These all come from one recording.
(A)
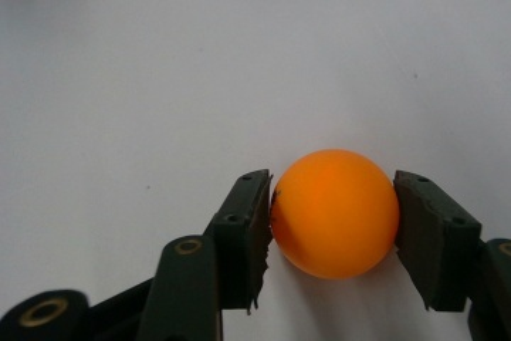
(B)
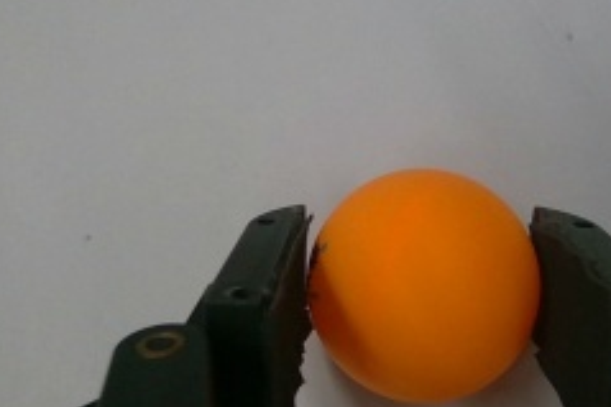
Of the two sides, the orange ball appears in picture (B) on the right.
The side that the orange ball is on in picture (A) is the right.
